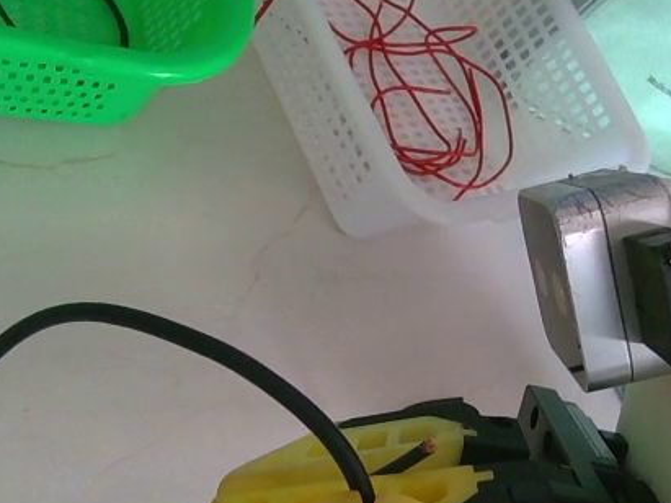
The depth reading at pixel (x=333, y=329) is 15 inches.
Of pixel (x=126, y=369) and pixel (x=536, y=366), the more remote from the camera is pixel (x=536, y=366).
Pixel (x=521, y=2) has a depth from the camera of 21 inches.
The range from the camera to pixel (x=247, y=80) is 18 inches.
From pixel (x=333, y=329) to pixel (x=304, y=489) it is 10 inches.
